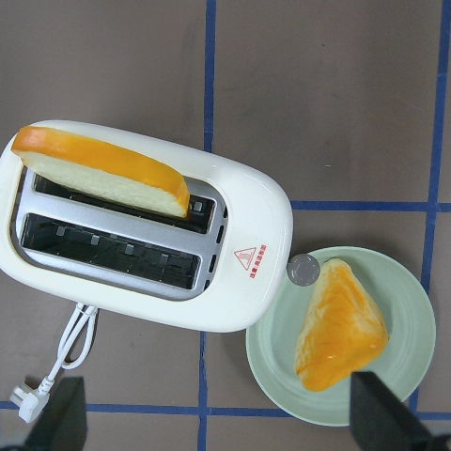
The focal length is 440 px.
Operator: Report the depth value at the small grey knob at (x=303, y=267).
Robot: The camera is 32.9 centimeters from the small grey knob at (x=303, y=267).
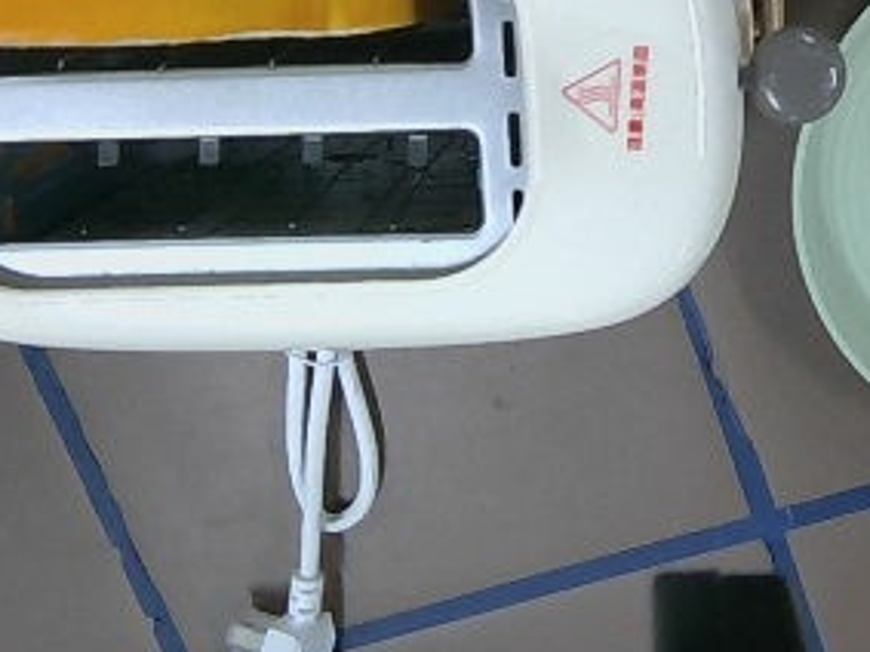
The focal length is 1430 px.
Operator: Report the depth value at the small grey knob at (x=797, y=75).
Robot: The camera is 34.8 centimeters from the small grey knob at (x=797, y=75).
